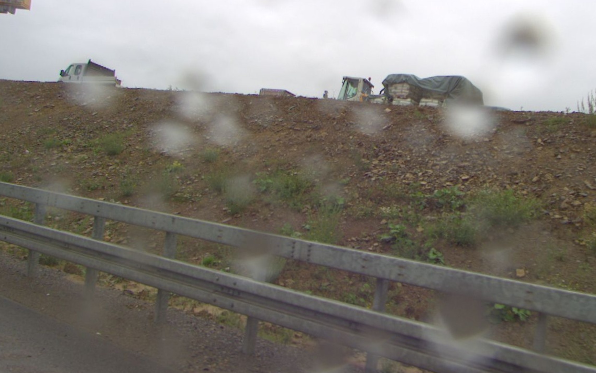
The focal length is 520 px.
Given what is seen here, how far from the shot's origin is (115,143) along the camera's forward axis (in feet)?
56.1

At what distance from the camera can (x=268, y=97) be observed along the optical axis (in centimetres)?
1945

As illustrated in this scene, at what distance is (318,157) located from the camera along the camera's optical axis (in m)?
14.0

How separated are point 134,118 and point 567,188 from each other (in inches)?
608

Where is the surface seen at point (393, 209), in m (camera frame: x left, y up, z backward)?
(-1.88, -0.43, -9.94)

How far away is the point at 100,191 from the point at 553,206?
11311mm

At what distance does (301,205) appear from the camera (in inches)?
449

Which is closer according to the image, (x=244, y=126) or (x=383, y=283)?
(x=383, y=283)

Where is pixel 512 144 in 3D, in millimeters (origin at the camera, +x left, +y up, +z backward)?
(-5175, 994, -11975)

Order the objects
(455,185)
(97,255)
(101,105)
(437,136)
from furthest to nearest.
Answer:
(101,105) > (437,136) > (455,185) > (97,255)

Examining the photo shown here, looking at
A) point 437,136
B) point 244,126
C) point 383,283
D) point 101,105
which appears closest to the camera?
point 383,283

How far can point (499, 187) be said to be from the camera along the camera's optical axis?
10.4 m

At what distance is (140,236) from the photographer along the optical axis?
37.3 feet

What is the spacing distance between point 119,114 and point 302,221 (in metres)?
13.0

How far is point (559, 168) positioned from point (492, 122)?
3161 mm

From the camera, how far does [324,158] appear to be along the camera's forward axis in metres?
14.0

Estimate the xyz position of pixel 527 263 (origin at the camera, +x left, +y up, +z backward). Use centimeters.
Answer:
(-372, -120, -800)

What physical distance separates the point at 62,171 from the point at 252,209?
772cm

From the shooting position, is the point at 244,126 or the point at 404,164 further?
the point at 244,126

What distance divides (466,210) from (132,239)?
6.78 meters

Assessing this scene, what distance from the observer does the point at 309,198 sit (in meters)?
11.8

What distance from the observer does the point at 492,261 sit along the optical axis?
822cm
